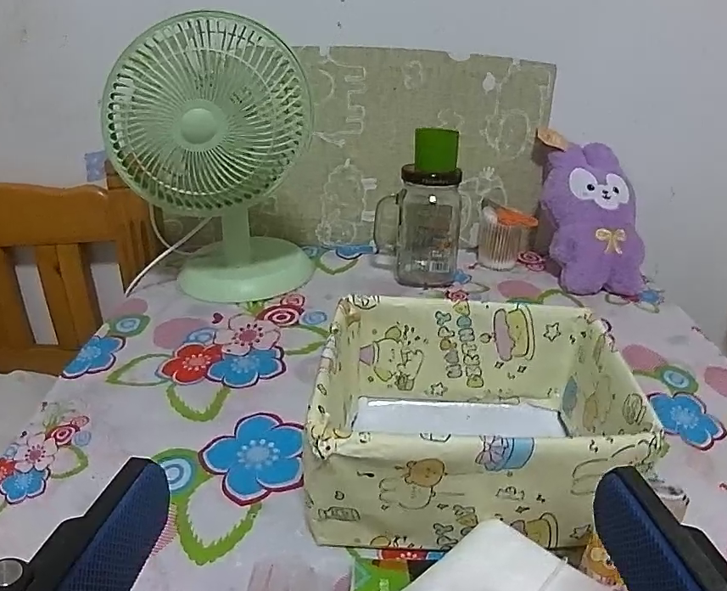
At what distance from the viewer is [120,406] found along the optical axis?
40.9cm

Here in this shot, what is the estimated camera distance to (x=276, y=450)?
0.373 m

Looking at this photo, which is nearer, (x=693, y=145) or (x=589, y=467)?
(x=589, y=467)

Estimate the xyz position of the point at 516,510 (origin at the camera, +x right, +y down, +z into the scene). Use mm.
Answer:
(84, 119, 263)

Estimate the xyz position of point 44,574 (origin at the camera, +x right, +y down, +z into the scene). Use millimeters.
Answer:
(-52, 44, 63)

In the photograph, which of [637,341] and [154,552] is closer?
[154,552]

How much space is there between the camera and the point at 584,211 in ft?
2.034

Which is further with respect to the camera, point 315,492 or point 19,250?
point 19,250

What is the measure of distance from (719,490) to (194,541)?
384mm

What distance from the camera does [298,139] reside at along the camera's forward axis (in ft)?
1.666

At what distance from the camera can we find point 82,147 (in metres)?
0.682

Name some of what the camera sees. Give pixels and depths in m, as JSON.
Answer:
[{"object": "green fan", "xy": [210, 146], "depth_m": 0.470}, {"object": "purple plush bunny", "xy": [601, 218], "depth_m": 0.613}, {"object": "yellow cartoon-print fabric box", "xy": [482, 473], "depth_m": 0.250}, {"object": "cotton-swab cup", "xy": [503, 235], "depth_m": 0.662}]

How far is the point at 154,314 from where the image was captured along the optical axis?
1.833 ft

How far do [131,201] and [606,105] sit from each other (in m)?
0.696

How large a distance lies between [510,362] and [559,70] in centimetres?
47.9

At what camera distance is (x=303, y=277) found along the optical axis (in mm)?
637

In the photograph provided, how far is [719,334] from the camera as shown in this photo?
2.730 feet

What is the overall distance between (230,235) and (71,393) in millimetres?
279
